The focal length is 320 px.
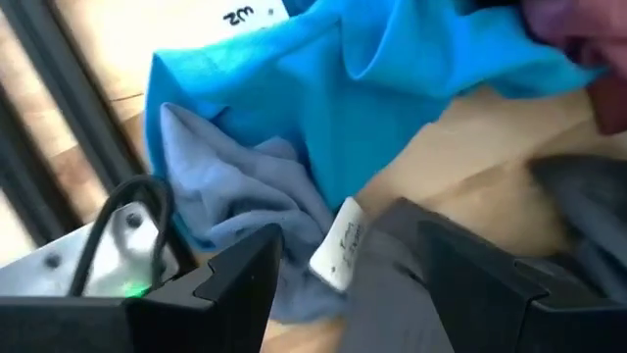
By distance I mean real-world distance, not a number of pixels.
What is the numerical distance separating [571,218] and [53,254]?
0.33 metres

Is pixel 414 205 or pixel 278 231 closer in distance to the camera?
pixel 278 231

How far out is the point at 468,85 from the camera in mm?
145

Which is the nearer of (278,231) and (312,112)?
(278,231)

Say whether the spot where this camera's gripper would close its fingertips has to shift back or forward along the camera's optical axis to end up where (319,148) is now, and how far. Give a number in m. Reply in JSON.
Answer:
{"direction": "forward", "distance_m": 0.059}

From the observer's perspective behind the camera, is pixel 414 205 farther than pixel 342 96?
Yes

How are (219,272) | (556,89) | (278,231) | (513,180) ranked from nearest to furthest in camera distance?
1. (219,272)
2. (278,231)
3. (556,89)
4. (513,180)

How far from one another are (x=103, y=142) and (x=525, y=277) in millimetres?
216

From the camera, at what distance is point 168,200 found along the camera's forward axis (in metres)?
0.17

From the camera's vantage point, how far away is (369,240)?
0.18 meters

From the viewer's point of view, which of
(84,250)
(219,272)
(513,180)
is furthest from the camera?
(513,180)

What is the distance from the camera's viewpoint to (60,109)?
7.32 inches

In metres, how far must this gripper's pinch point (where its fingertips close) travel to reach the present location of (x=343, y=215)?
0.08

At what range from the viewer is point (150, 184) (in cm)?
17.8

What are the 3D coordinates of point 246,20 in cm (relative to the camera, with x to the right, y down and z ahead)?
(-3.7, -8.5, 16.8)

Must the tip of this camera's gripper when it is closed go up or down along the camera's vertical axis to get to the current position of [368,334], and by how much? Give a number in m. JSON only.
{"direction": "down", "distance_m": 0.069}

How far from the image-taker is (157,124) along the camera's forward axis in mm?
168

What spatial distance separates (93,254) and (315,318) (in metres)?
0.13

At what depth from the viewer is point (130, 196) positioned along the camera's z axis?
0.18m

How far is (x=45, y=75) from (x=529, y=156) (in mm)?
307

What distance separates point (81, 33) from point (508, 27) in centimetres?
24.1

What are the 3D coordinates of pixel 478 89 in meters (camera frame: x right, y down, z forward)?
(0.106, -0.058, 0.204)

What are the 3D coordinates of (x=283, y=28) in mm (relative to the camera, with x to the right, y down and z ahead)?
(-14, -68, 143)

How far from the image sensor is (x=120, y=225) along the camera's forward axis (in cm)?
18.4

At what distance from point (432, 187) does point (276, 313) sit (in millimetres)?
129

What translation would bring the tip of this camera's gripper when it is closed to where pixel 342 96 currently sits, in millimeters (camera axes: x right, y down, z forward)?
(3, -59, 45)

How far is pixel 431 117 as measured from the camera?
0.598ft
